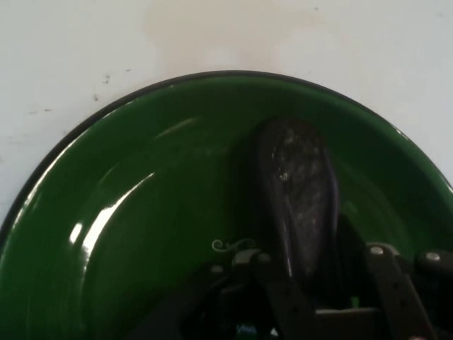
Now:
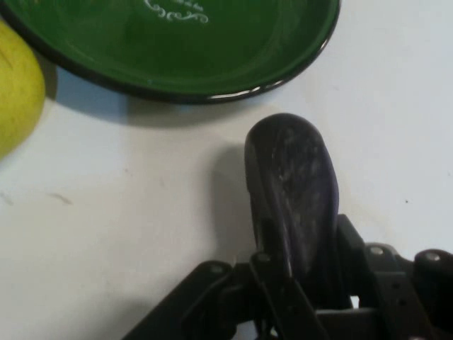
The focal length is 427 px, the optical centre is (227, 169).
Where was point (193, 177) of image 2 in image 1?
out of view
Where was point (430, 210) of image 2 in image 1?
out of view
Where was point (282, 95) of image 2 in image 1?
out of view
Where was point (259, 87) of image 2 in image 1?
out of view
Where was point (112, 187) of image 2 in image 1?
out of view
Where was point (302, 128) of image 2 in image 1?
moved
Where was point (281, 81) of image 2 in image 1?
out of view
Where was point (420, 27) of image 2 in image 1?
out of view
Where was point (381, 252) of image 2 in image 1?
on the gripper
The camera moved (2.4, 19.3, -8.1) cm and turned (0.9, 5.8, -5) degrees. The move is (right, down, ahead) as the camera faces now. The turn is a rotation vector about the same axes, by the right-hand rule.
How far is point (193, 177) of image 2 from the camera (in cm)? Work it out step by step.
Match in image 1: out of view, so can't triangulate
Depth by eye ≈ 24.2 cm
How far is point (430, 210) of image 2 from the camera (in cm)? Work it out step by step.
Match in image 1: out of view, so can't triangulate
Depth by eye ≈ 27.4 cm
